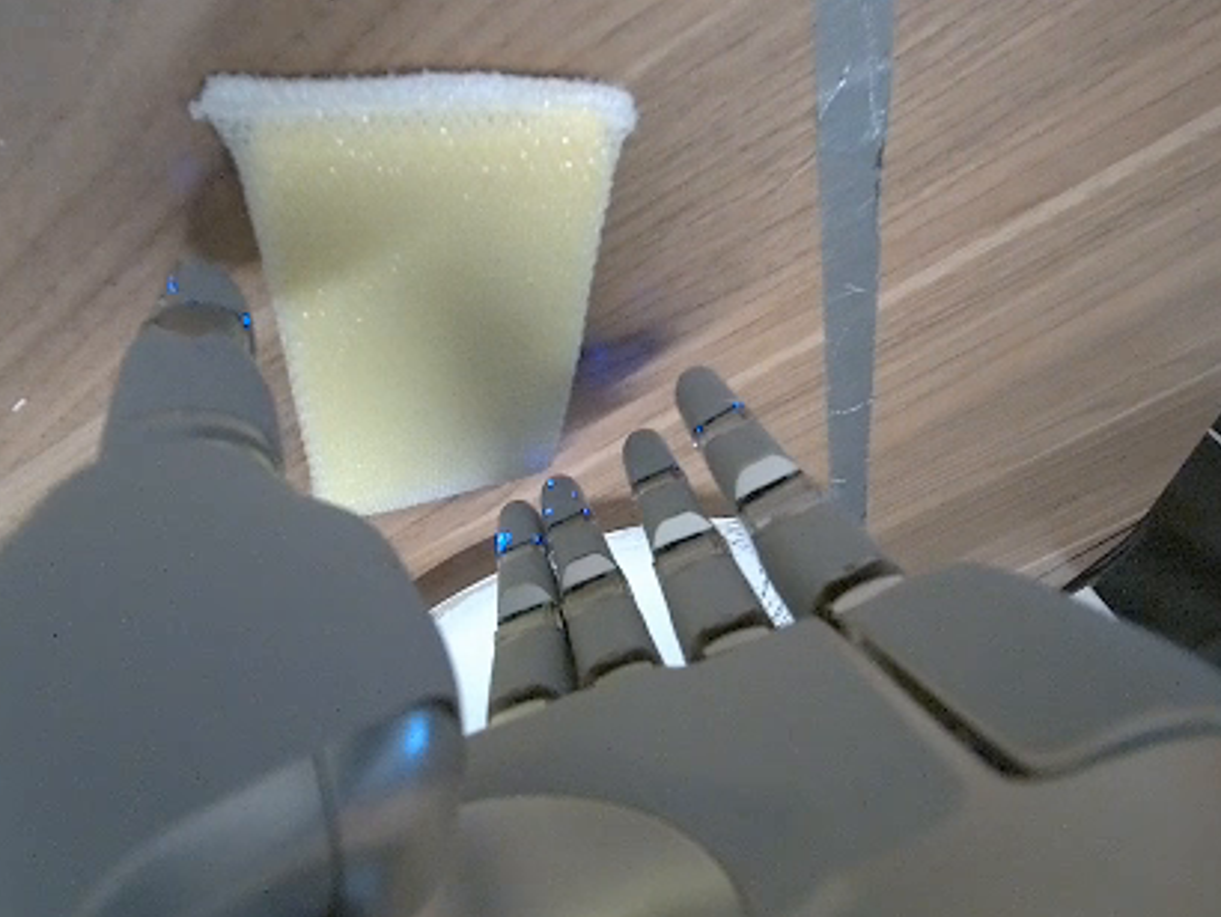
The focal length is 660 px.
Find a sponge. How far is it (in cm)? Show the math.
Location: (421, 290)
Opposite edges: (413, 76), (419, 504)
Apparent size = sqrt((419 - 413)^2 + (504 - 76)^2) = 428 px
Actual size: about 10.7 cm
Depth = focal length * actual size / apparent size = 660 * 10.7 / 428 = 16.5 cm
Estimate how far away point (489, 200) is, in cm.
14.3
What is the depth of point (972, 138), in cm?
18.7
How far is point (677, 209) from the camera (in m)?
0.174
